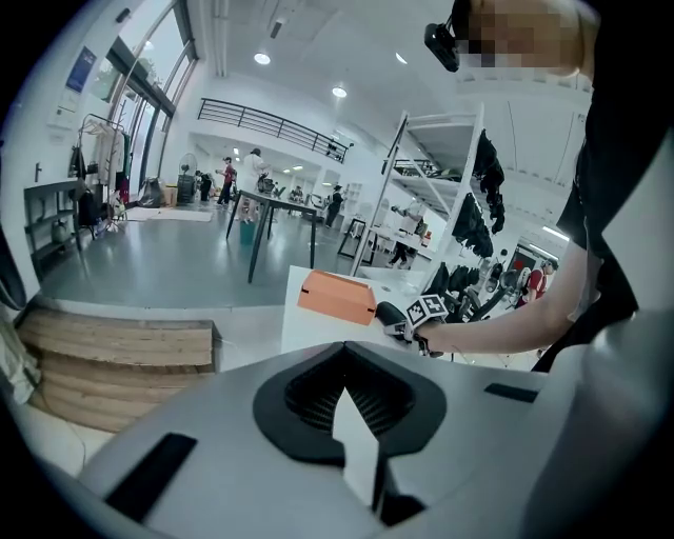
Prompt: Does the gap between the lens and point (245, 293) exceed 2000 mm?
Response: no

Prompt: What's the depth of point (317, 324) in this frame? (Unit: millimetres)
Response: about 455 mm

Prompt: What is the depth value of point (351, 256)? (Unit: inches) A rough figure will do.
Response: about 116 in

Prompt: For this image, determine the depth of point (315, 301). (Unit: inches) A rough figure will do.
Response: about 20 in

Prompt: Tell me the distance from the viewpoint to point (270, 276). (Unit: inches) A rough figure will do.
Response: about 60 in

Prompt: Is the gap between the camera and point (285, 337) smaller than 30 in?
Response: yes

